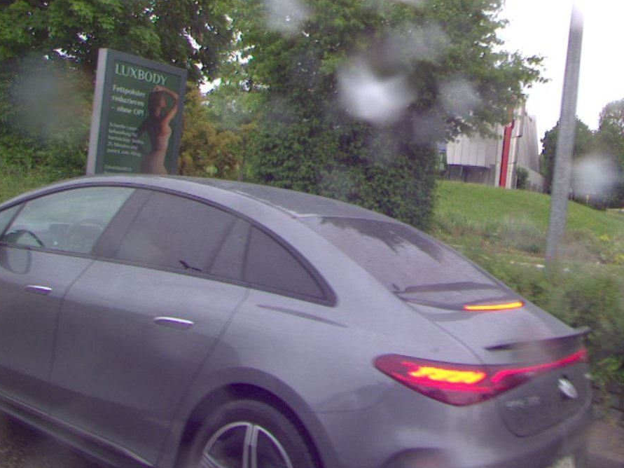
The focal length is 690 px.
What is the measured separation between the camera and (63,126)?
11899 mm

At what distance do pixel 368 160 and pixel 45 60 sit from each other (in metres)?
6.89

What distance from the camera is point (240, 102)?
23874mm

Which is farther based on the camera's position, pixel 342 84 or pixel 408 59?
pixel 342 84

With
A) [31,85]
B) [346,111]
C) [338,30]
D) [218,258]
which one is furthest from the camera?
[31,85]

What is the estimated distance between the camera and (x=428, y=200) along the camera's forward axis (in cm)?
923

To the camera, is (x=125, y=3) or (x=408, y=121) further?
(x=125, y=3)

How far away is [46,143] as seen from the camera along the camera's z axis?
13.2 m

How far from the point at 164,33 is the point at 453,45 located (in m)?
7.99

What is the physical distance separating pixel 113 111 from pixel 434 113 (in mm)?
4535

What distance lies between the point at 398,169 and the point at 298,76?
6.33ft

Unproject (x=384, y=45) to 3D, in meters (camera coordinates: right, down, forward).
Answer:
(0.87, -2.14, 8.01)

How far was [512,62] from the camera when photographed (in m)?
9.35

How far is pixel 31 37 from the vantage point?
1277 cm

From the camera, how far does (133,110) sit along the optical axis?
1025cm

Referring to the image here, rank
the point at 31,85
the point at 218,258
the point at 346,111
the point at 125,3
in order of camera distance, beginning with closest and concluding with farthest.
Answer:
the point at 218,258
the point at 346,111
the point at 125,3
the point at 31,85

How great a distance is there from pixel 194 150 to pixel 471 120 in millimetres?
5481

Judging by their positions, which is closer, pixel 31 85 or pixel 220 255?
pixel 220 255

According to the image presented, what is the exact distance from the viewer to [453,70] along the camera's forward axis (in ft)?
29.1

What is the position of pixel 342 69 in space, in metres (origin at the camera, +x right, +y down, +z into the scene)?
(0.35, -1.76, 7.63)

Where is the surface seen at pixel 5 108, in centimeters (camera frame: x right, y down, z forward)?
(-518, -208, 1266)

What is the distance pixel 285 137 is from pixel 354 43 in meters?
1.67

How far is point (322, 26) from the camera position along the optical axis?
7.93 metres
